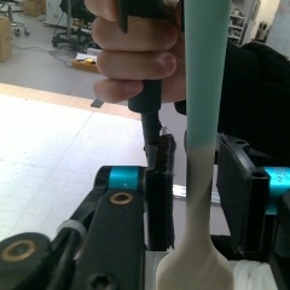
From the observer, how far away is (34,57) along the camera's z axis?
9.890ft

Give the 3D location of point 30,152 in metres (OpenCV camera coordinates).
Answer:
(-0.152, 0.010, 0.368)

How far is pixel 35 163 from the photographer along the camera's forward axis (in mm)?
349

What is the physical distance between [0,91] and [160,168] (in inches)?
21.87

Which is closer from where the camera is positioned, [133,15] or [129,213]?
[129,213]

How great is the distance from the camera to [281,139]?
0.255m

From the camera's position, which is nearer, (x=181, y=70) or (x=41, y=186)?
(x=181, y=70)

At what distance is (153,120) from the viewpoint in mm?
201

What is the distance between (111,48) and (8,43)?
3.130 meters

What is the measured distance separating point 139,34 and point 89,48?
3418 millimetres

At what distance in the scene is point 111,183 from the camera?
0.272ft

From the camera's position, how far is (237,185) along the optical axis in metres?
0.081

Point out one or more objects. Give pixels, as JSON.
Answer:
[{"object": "spatula", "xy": [201, 91]}]

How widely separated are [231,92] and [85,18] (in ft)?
14.048

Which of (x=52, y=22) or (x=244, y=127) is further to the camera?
(x=52, y=22)

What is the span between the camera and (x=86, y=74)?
2783mm

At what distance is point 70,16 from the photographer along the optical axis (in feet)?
12.616

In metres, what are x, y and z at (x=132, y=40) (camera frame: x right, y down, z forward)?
(-0.007, -0.059, 0.148)
